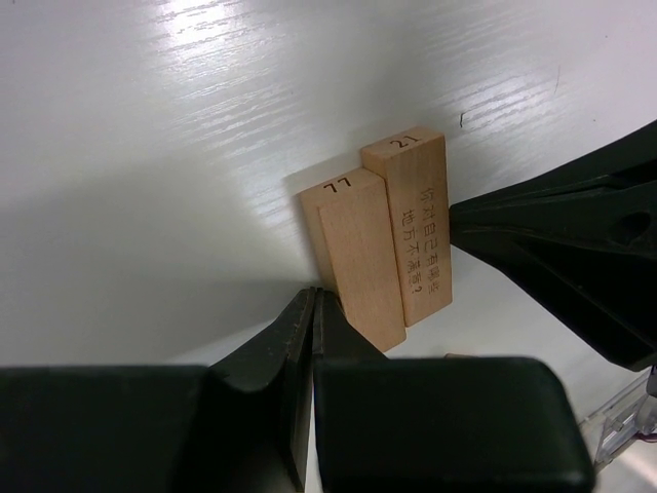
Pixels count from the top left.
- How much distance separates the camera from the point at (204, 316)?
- Somewhere near 134 mm.
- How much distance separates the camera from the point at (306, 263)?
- Somewhere near 144 mm.
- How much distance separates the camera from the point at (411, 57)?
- Somewhere near 129 mm.
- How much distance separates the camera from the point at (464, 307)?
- Somewhere near 201 mm.
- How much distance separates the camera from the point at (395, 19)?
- Somewhere near 121 mm.
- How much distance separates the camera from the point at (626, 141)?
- Somewhere near 106 mm.
